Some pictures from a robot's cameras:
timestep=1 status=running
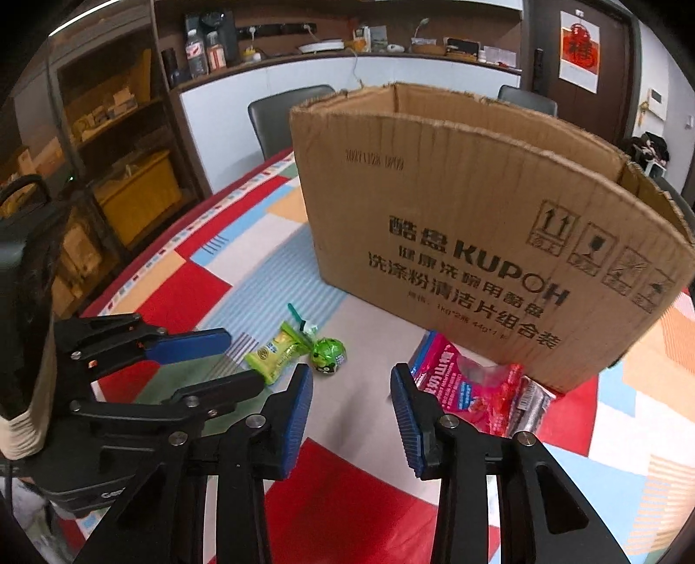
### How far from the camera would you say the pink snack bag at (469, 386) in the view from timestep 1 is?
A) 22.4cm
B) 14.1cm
B) 14.1cm

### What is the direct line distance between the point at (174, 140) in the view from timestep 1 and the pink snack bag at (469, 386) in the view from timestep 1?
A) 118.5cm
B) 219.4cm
A) 118.5cm

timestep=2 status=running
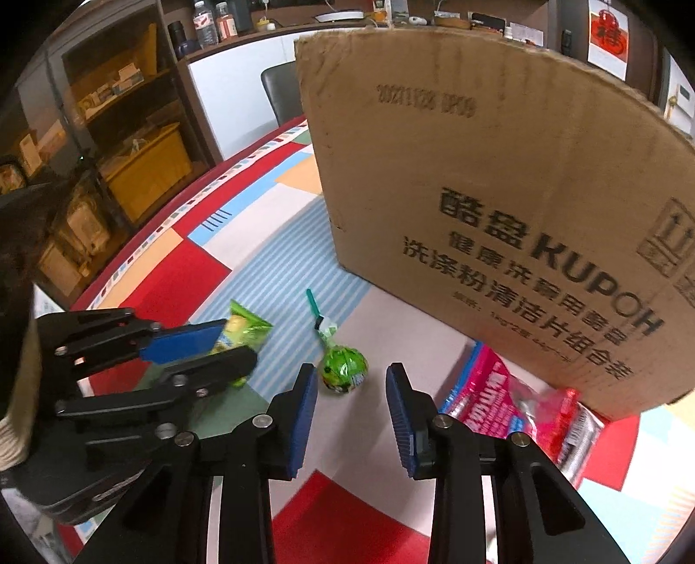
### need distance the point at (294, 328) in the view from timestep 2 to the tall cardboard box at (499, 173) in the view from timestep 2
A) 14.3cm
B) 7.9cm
A) 14.3cm

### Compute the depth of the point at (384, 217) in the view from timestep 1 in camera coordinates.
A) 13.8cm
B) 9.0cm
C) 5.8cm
A) 13.8cm

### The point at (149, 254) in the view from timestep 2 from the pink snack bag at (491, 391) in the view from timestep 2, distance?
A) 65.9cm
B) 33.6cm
B) 33.6cm

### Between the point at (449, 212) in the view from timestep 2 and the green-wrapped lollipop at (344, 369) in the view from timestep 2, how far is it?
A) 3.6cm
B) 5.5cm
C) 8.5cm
C) 8.5cm

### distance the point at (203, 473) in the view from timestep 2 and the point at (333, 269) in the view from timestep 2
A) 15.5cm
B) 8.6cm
A) 15.5cm

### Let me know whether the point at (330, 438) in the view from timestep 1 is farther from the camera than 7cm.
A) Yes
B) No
A) Yes

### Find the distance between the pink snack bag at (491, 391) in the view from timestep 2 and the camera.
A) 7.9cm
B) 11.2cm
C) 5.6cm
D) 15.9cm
B) 11.2cm

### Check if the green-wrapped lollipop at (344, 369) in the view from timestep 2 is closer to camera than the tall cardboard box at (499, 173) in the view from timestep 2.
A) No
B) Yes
A) No

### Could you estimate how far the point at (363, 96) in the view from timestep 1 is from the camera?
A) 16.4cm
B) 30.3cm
A) 16.4cm

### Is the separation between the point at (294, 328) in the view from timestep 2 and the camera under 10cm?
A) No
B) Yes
A) No

